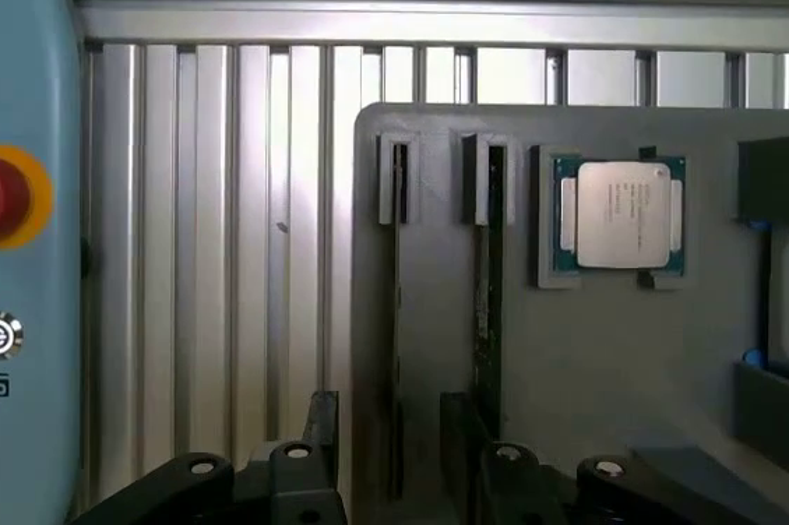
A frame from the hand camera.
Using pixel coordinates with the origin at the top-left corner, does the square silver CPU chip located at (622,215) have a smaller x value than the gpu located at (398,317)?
No.
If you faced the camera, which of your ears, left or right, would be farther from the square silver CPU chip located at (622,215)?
Right.
